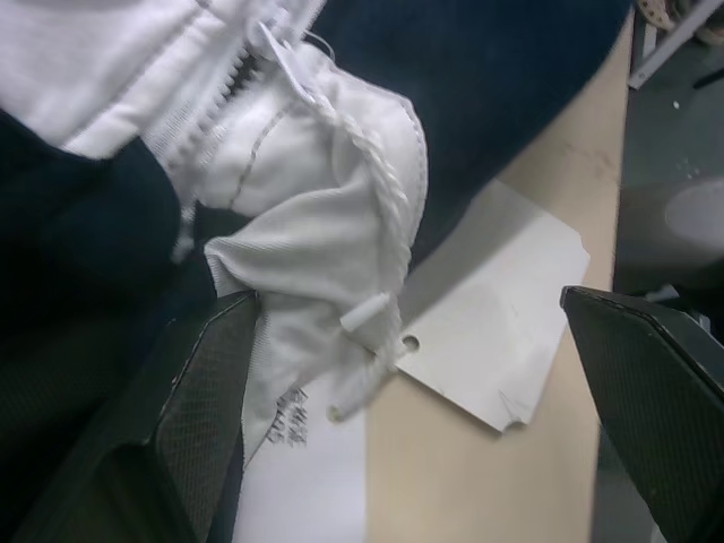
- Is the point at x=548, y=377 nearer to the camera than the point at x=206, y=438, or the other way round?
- The point at x=206, y=438.
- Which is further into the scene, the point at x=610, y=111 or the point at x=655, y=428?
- The point at x=610, y=111.
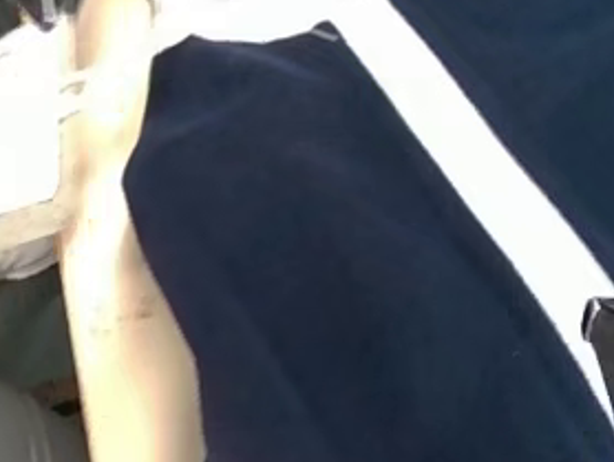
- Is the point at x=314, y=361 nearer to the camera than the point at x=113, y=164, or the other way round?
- The point at x=314, y=361.
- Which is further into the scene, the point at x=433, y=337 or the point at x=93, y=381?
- The point at x=93, y=381.
